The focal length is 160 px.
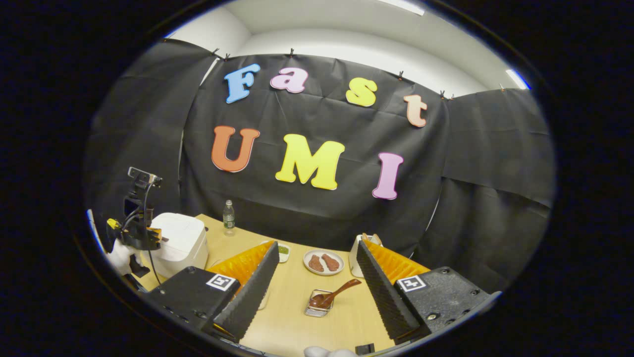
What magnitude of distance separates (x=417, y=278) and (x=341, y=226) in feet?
2.90

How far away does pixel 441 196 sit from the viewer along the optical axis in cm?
84.9

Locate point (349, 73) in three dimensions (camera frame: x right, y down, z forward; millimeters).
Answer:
(214, -846, 836)

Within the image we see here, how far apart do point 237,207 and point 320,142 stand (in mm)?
661

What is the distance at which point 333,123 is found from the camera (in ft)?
2.86

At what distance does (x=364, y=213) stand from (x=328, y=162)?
1.309 feet

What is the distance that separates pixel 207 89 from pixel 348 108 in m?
0.95

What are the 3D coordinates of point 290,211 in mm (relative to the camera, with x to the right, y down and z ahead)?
(-159, 197, 890)

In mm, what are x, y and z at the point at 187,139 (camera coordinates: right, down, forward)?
(-819, -302, 706)

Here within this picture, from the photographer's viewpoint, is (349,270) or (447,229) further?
(447,229)

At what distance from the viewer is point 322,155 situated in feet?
2.90

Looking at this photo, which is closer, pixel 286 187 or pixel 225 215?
pixel 225 215

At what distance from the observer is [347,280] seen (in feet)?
1.81

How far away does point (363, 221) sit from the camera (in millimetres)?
906

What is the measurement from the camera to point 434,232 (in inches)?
32.02

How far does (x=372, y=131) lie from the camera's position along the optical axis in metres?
0.88

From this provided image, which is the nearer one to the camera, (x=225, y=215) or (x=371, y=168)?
(x=225, y=215)

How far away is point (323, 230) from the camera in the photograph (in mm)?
906

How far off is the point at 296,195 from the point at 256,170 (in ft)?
0.94

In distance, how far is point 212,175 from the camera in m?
0.83

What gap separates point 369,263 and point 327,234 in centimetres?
85.7
